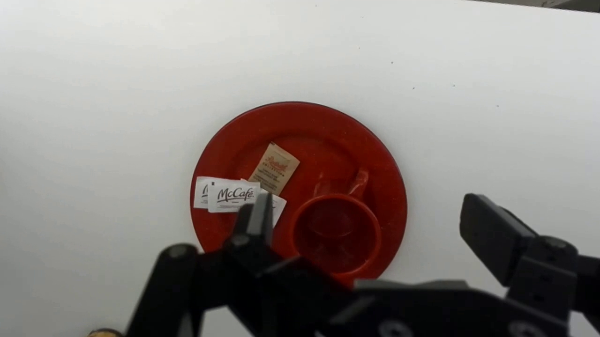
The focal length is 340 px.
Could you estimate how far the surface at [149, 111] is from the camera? 427 mm
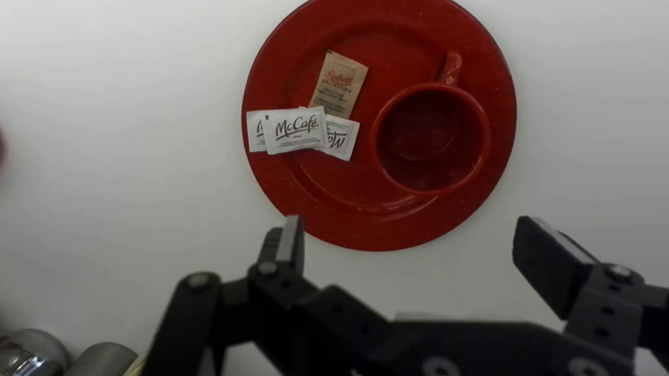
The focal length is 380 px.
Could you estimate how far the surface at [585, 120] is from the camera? 357 mm
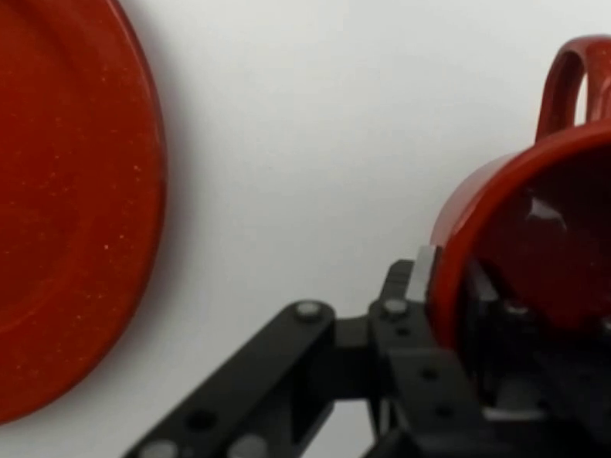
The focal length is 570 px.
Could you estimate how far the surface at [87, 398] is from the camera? 290 mm
